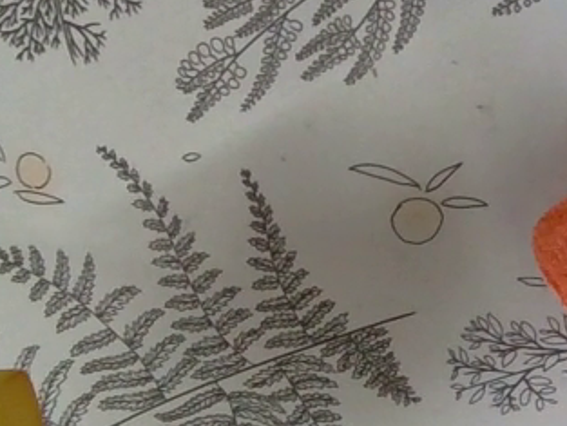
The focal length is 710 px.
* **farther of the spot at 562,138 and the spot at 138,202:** the spot at 138,202
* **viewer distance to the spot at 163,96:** 12.5 cm
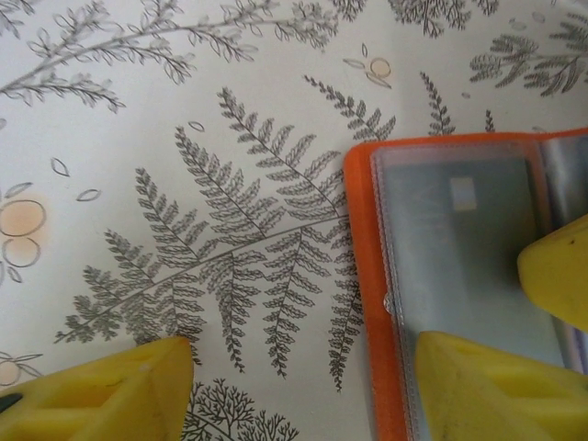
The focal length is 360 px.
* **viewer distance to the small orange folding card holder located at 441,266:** 11.1 cm
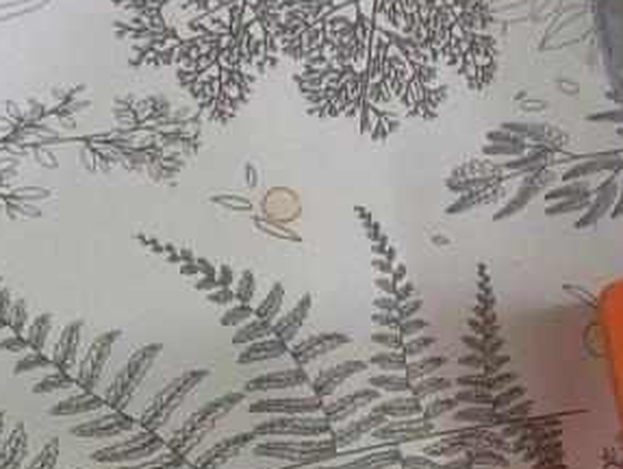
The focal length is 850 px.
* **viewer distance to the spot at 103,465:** 15.7 cm
